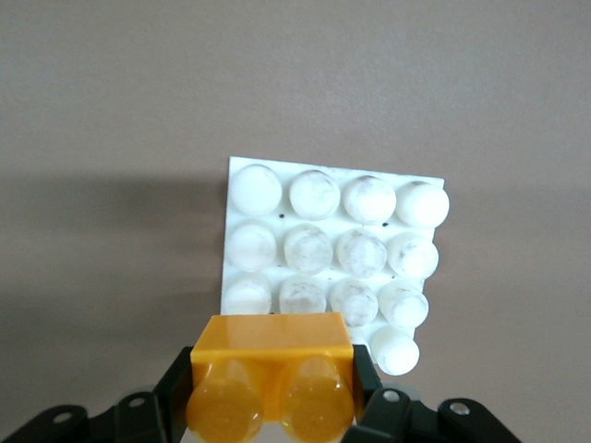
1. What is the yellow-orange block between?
The two black gripper fingers.
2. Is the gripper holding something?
Yes, it is.
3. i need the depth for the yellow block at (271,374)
about 13.8 cm
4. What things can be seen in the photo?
A yellow-orange block, a white studded piece, black gripper fingers and a plain greyish-brown surface.
